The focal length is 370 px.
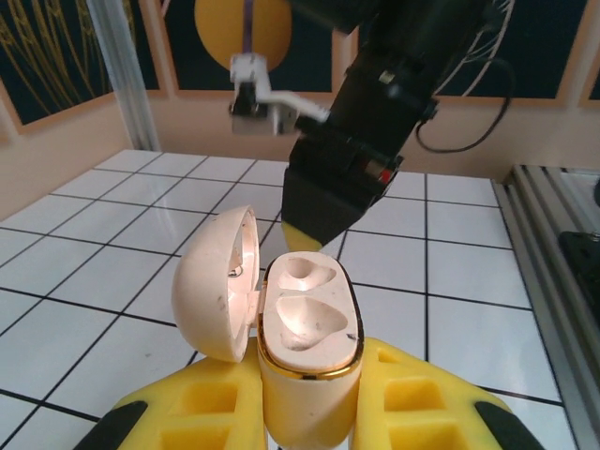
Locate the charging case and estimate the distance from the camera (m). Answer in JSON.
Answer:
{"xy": [308, 322], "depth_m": 0.082}

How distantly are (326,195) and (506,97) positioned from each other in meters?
0.497

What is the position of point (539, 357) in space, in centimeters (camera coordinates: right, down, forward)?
(20.7, 11.2, 31.5)

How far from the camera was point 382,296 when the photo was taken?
383mm

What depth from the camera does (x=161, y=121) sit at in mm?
781

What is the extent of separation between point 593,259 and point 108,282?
0.544m

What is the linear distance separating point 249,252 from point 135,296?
1.124 ft

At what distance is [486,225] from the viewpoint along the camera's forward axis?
48.3cm

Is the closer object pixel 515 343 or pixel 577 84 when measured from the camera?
pixel 515 343

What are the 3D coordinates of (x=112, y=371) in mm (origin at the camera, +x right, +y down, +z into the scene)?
(-162, 126, 321)

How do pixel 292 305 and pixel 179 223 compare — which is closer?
pixel 292 305

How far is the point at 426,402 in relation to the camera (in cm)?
6.9

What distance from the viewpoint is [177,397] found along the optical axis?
0.065m

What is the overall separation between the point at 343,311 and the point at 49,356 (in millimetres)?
364

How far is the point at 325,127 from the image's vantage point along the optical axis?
22.4 cm

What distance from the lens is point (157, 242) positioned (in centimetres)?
48.2

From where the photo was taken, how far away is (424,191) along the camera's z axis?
0.564 meters

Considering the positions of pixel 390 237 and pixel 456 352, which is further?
pixel 390 237
